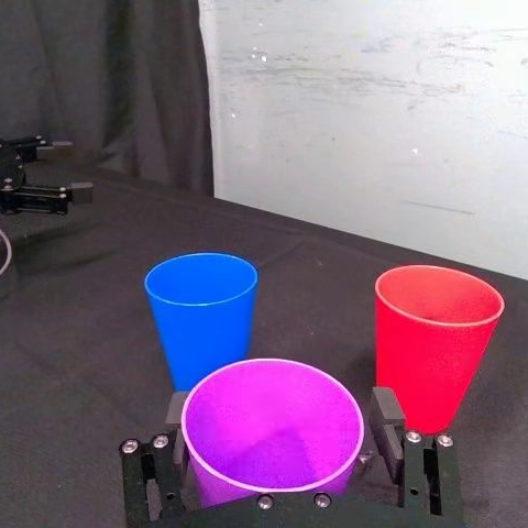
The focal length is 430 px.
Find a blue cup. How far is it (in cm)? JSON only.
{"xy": [200, 292], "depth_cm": 28.4}
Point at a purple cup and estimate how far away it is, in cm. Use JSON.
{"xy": [271, 426], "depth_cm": 18.8}
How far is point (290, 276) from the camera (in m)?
0.420
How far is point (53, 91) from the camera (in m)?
0.785
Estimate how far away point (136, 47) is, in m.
0.843
